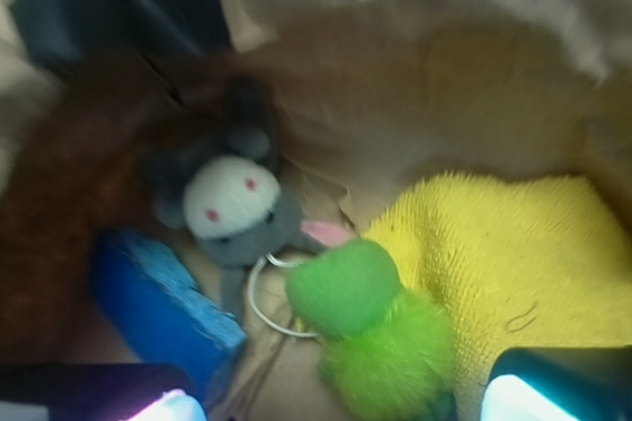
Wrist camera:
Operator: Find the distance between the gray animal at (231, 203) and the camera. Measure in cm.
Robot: 11.6 centimetres
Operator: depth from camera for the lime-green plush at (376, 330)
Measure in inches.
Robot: 4.5 inches
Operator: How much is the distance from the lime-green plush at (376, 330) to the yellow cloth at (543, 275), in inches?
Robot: 2.3 inches
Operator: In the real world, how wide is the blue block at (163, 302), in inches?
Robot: 1.3 inches
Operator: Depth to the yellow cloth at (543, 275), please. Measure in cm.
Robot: 12.0 centimetres
